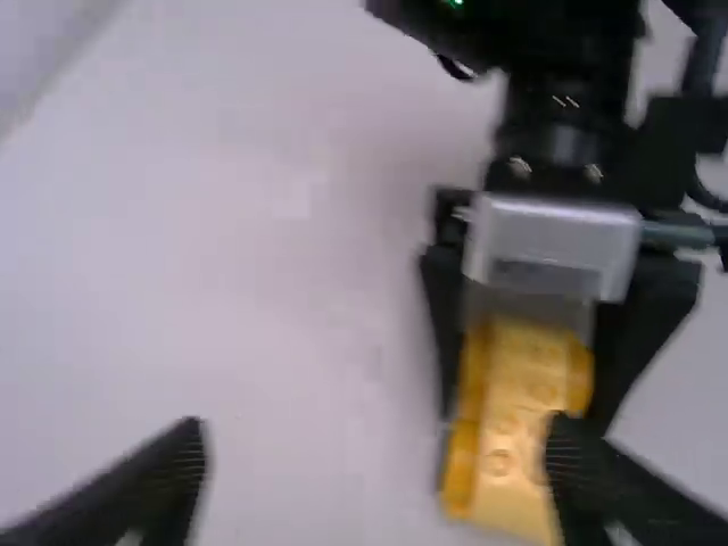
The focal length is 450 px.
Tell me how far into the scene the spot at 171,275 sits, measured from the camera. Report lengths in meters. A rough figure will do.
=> 0.27 m
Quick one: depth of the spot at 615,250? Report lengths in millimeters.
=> 110 mm
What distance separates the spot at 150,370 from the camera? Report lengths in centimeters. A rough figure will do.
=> 24 cm
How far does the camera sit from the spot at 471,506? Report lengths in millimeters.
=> 166 mm
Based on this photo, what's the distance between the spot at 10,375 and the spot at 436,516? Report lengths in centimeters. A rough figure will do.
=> 24 cm
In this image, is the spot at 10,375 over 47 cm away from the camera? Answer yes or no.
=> no
